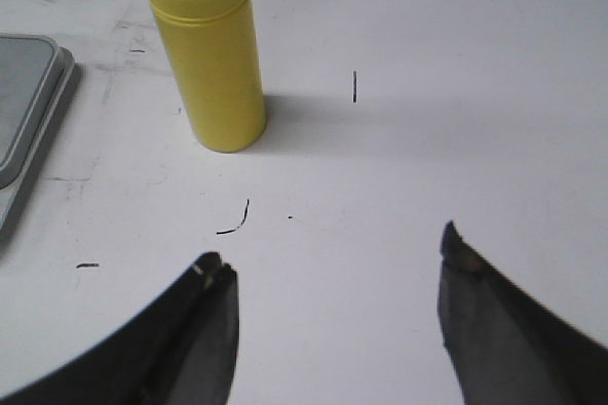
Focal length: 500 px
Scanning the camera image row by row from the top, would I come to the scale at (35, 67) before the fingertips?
Yes.
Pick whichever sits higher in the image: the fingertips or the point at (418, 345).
In the image, the fingertips appear higher than the point at (418, 345).
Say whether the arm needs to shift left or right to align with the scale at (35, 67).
Hmm, left.
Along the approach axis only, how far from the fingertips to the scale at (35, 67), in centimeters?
31.1 centimeters or so.
